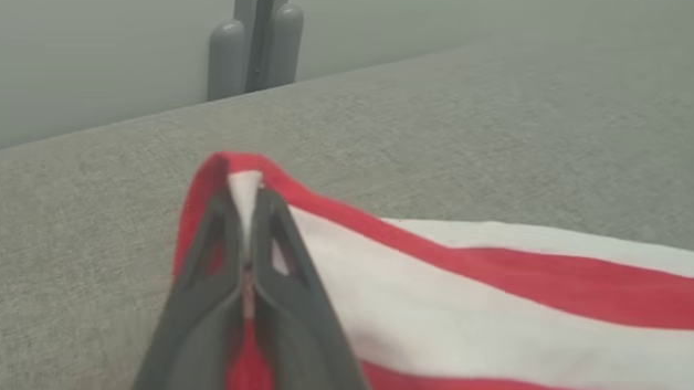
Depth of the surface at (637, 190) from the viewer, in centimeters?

Its depth is about 28.2 centimeters.

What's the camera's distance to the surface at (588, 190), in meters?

Close to 0.274 meters.

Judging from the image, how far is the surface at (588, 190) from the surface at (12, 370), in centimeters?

I'd say 25.1 centimeters.

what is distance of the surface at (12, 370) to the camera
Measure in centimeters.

15.0 centimeters or so.

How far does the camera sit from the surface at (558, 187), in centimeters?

27.1 centimeters or so.

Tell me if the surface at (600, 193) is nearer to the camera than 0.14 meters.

No

